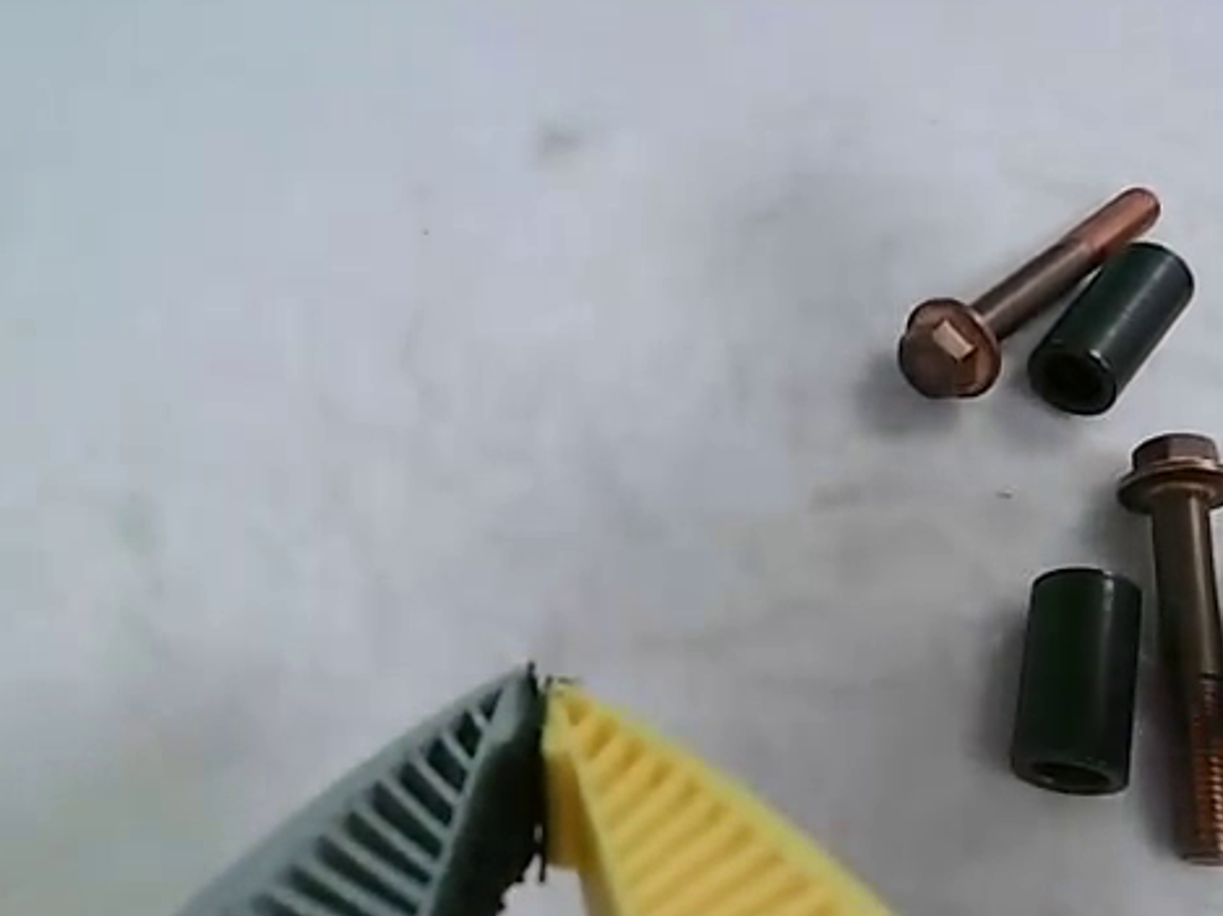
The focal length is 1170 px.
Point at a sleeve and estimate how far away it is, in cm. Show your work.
Pixel: (1112, 330)
Endpoints: (1051, 406), (1170, 250)
Span in pixels = sqrt((1170 - 1051)^2 + (406 - 250)^2) = 196 px
Actual span ≈ 3.8 cm
Depth = focal length * actual span / span in pixels = 1170 * 3.8 / 196 = 22.7 cm
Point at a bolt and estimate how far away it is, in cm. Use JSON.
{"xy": [1026, 298], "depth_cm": 23.2}
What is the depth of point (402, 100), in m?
0.261
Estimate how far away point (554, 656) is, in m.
0.202
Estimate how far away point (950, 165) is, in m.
0.262
